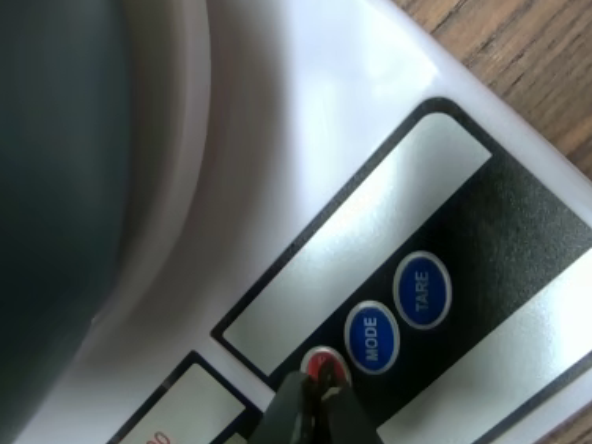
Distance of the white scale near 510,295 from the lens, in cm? Approximately 9.2 centimetres.
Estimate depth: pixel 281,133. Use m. Approximately 0.099 metres.
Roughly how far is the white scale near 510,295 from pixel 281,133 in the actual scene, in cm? Approximately 5.3 centimetres.
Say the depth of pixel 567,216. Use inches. Approximately 3.4 inches.
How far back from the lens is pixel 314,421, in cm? Approximately 8.5 centimetres.
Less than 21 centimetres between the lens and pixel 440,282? Yes.
